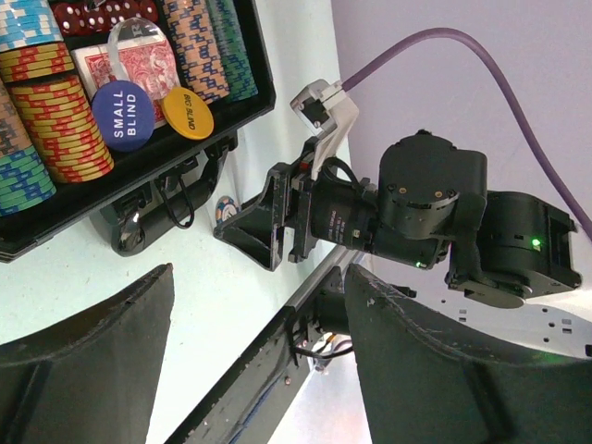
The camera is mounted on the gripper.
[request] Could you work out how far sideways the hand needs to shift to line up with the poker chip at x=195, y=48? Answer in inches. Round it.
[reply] Approximately 2 inches left.
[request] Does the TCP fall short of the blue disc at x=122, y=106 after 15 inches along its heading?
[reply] no
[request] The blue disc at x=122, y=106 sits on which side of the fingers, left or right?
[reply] Looks like left.
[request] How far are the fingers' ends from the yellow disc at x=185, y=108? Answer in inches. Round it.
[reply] Looks like 8 inches.
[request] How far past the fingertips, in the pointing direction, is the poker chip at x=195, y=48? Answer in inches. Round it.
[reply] Approximately 9 inches.
